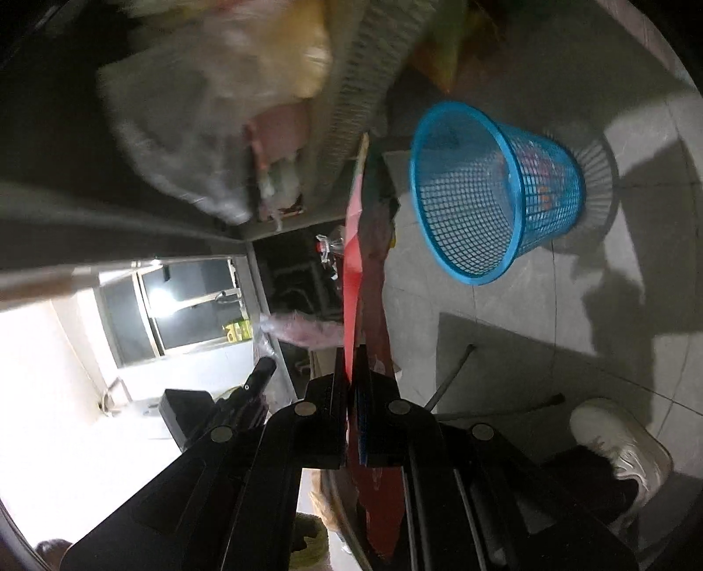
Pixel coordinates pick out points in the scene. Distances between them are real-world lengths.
Q1. How far is point (470, 149) located from point (194, 303)?
A1. 86.5 inches

Q2. camera to point (306, 374) distance pls
A2. 73.6 inches

Q3. Let me know the depth of point (523, 383).
A3. 20.7 inches

Q4. Estimate the camera's range to point (393, 339).
A4. 65.2 inches

Q5. Would you say point (470, 149) sits under 7 inches away from the camera?
A5. no

Q6. Point (297, 428) vs point (194, 303): is the first one farther from the camera?
A6. no

